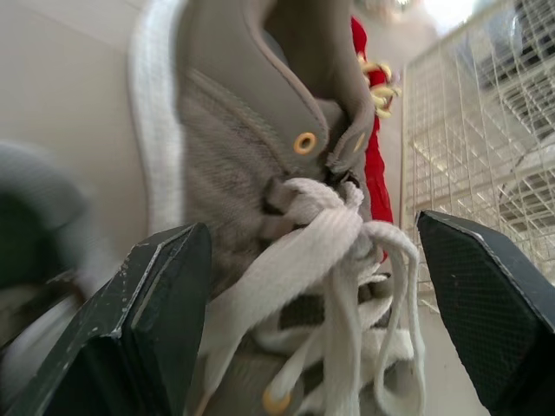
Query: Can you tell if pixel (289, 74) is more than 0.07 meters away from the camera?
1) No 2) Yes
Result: 2) Yes
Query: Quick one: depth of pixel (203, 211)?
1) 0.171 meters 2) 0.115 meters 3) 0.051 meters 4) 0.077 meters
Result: 2) 0.115 meters
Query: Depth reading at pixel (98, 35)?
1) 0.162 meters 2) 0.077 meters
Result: 1) 0.162 meters
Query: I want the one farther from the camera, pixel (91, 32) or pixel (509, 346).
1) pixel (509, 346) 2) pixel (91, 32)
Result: 2) pixel (91, 32)
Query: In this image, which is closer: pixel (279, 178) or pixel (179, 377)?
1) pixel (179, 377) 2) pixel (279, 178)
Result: 1) pixel (179, 377)
